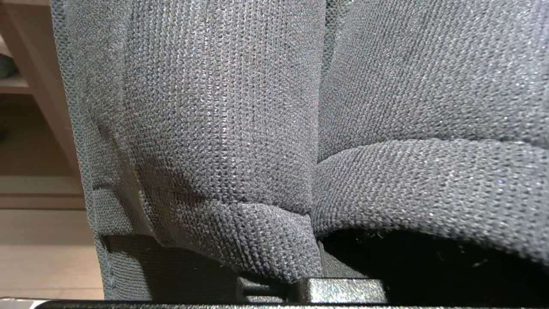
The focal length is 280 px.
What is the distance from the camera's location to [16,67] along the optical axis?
2.082 feet

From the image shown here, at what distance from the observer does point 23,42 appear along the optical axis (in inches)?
22.02

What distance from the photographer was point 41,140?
0.965 meters

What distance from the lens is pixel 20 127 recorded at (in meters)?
1.007

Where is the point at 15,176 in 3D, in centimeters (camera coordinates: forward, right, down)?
(84.5, -80.3, 6.9)

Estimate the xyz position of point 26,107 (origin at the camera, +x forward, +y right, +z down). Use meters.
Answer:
(1.097, -0.997, -0.187)

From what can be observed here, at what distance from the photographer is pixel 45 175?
854 millimetres

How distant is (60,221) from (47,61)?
0.476 meters

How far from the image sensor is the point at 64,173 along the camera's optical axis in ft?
2.825

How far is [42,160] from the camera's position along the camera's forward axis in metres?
0.898

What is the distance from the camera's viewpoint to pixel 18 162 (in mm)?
886

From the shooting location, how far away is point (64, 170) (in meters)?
0.869

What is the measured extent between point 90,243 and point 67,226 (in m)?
0.103

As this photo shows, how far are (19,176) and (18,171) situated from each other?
0.084 ft

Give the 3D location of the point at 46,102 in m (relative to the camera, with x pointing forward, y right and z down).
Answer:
(0.640, -0.537, -0.119)
